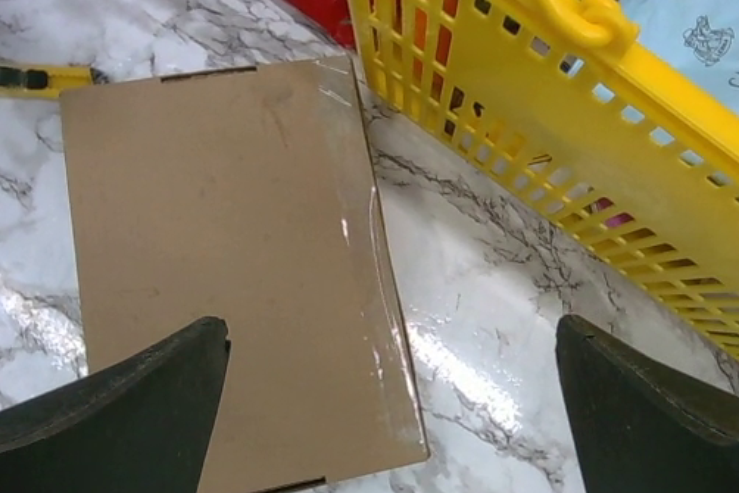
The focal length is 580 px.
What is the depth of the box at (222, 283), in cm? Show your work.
Actual span ≈ 17.9 cm
Edge pixels: (83, 311), (387, 251)
Apparent span = √((387 − 83)² + (311 − 251)²) = 310 px
Distance = focal length × actual span / apparent span = 580 × 17.9 / 310 = 33.5 cm
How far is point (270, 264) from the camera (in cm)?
34.7
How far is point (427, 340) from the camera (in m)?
0.41
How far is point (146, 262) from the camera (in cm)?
33.9
